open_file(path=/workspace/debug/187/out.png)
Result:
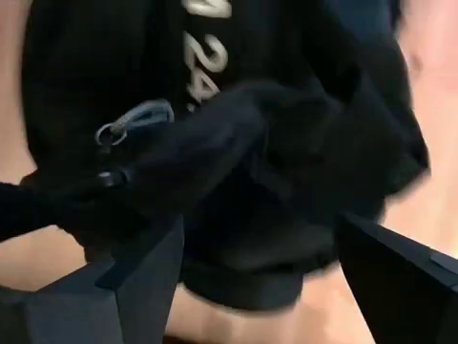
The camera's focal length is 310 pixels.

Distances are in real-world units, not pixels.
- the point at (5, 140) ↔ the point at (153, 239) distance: 36.0 cm
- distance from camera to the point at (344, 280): 33.8 cm
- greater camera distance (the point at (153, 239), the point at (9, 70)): the point at (9, 70)
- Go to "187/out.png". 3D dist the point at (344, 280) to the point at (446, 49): 28.6 cm
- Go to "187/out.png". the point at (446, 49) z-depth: 34.7 cm
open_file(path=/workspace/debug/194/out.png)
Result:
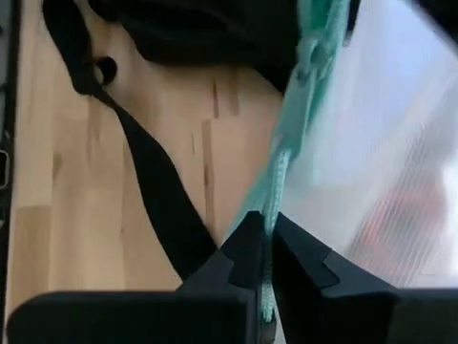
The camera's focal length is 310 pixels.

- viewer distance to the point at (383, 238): 22.6 cm
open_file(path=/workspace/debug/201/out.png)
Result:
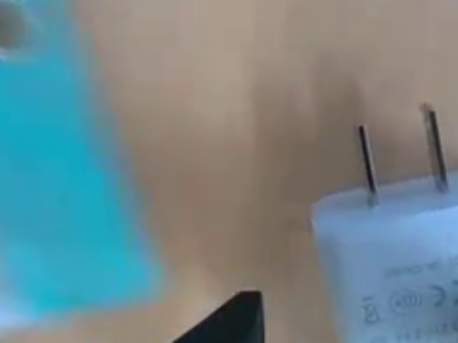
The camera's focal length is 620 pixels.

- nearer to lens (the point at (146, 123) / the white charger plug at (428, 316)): the white charger plug at (428, 316)
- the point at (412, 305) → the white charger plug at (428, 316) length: 0.3 cm
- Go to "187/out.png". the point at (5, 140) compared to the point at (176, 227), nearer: the point at (176, 227)
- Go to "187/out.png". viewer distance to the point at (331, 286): 33.8 cm
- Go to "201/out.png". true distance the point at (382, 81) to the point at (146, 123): 4.7 cm
